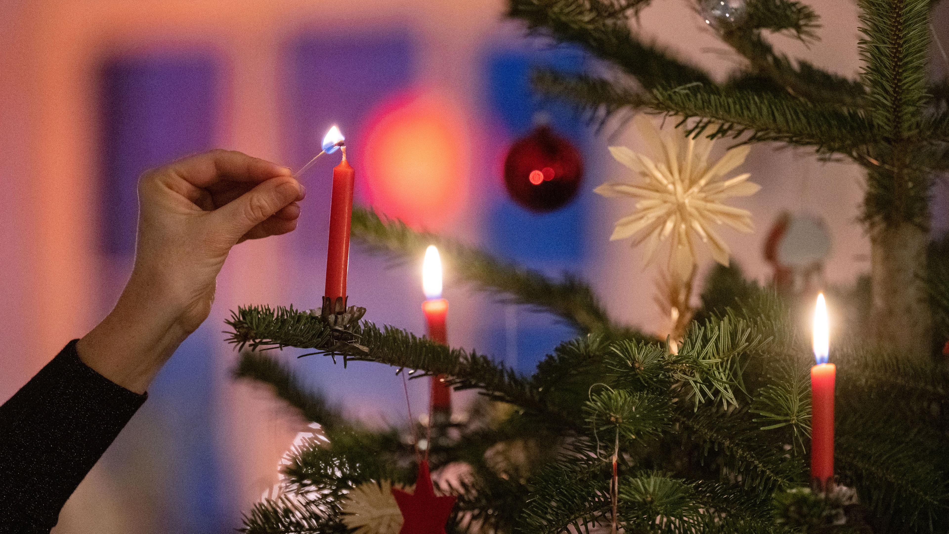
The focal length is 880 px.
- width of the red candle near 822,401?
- 1.2 cm
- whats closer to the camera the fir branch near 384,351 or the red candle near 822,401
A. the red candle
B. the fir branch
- A
